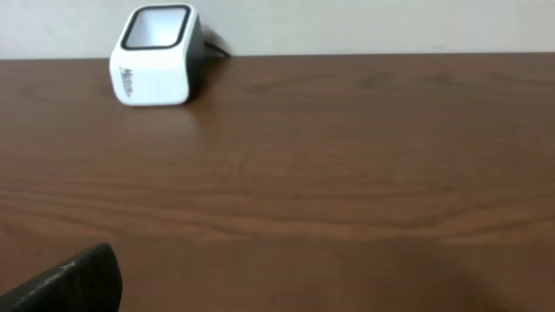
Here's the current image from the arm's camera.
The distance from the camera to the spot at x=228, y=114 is 494 millimetres.
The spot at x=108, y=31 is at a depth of 640 millimetres.
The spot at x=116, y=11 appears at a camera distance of 619 millimetres.
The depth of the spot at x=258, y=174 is 398 millimetres.
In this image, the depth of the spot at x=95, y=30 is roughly 642 millimetres.
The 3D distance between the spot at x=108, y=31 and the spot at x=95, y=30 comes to 19 millimetres.
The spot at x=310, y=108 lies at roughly 482 millimetres from the camera.
